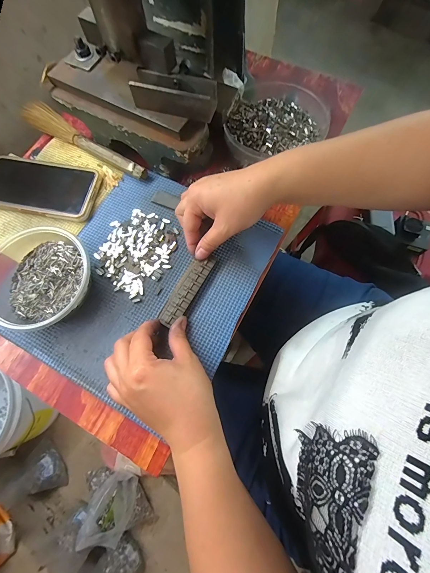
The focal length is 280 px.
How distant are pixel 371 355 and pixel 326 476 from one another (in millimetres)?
88

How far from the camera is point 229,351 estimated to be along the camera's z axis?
3.382 ft

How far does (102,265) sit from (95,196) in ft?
0.333

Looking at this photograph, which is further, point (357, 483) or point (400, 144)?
point (400, 144)

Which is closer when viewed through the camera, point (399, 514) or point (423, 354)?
point (399, 514)

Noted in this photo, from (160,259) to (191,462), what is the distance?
8.47 inches

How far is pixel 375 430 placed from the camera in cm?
17.9

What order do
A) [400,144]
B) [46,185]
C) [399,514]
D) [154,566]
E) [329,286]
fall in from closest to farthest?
[399,514]
[400,144]
[46,185]
[329,286]
[154,566]

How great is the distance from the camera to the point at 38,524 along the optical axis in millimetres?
752

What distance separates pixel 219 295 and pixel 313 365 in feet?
0.444

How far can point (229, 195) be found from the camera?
0.266m

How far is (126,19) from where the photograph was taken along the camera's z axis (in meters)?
0.264

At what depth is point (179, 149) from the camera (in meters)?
0.316

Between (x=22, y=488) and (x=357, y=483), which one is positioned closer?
(x=357, y=483)

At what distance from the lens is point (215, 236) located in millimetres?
293

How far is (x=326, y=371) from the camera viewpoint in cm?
29.8

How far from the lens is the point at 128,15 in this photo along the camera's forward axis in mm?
263

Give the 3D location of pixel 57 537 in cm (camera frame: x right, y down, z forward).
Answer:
(-41.2, 65.8, 73.5)

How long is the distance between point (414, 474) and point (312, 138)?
0.374 metres

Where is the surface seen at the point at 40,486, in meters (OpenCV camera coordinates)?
(-0.497, 0.570, 0.796)

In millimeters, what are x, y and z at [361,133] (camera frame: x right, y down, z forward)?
(139, -145, 264)

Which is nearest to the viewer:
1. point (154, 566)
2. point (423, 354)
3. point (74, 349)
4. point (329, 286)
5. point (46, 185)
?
point (423, 354)

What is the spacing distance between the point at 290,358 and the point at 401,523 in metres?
0.228
